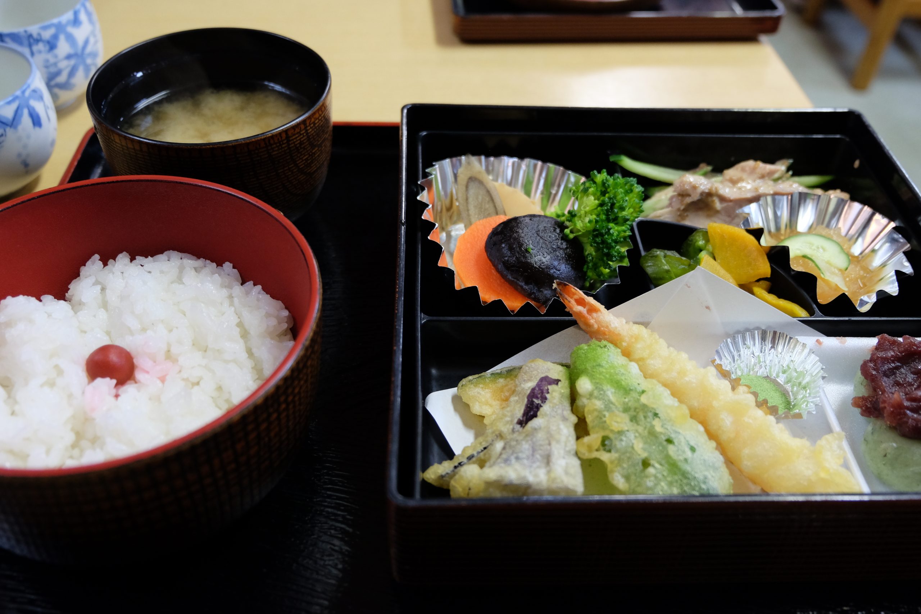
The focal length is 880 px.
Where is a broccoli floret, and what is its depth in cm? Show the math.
Location: (602, 222)
Endpoints: (594, 286), (606, 171)
Span in pixels = √((606 - 594)² + (286 - 171)²) = 116 px
True span ≈ 4.8 cm
Distance = focal length · true span / span in pixels = 880 · 4.8 / 116 = 36.4 cm
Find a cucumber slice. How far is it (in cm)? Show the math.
Location: (655, 169)
Endpoints: (611, 160), (709, 171)
Span in pixels = √((709 - 611)² + (171 - 160)²) = 99 px
True span ≈ 4.9 cm
Distance = focal length · true span / span in pixels = 880 · 4.9 / 99 = 43.6 cm
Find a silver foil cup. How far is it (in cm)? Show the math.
Location: (845, 223)
Endpoints: (750, 204), (910, 265)
Span in pixels = √((910 - 750)² + (265 - 204)²) = 171 px
True span ≈ 8.0 cm
Distance = focal length · true span / span in pixels = 880 · 8.0 / 171 = 41.2 cm
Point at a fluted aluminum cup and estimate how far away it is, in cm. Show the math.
Location: (497, 170)
Endpoints: (426, 209), (584, 178)
Span in pixels = √((584 - 426)² + (209 - 178)²) = 161 px
True span ≈ 7.8 cm
Distance = focal length · true span / span in pixels = 880 · 7.8 / 161 = 42.6 cm
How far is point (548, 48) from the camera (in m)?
0.539
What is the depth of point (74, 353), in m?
0.299
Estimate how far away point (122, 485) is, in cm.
24.6
